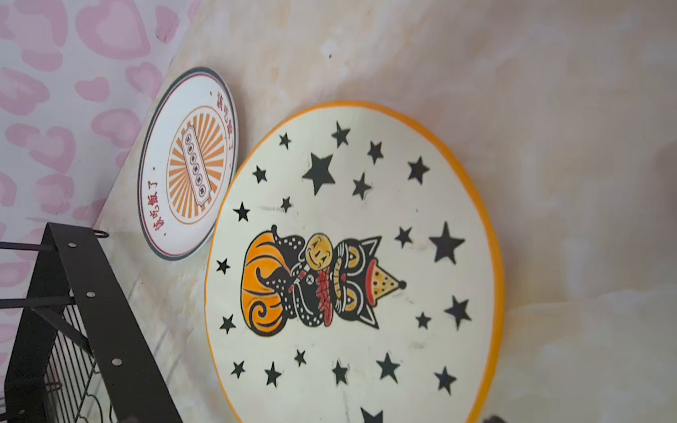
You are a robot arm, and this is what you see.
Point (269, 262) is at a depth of 250 millimeters.
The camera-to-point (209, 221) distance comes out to 304 millimeters.
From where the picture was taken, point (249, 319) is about 249 millimeters away.
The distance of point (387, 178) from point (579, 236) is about 94 millimeters.
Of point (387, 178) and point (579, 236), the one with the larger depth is point (387, 178).
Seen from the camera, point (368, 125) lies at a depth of 207 millimeters.
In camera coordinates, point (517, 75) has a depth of 186 millimeters.
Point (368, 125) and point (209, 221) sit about 178 millimeters from each other.
